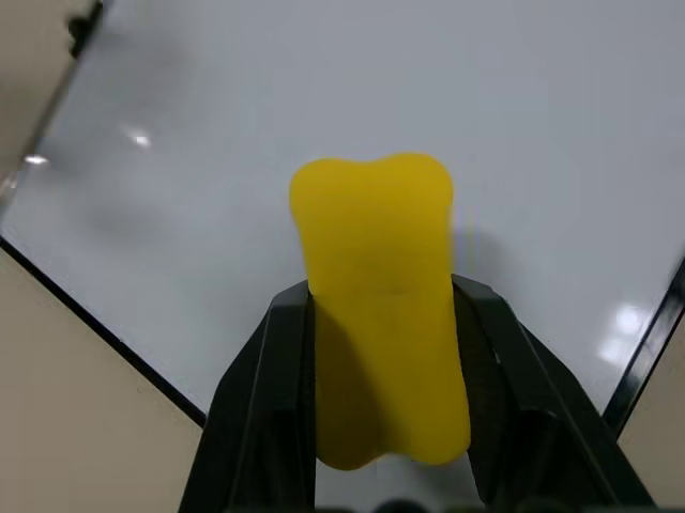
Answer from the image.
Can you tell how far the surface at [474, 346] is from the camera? Roughly 0.077 m.
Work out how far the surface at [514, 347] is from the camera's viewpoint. Roughly 0.068 m.
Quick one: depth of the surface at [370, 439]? Roughly 0.084 m.
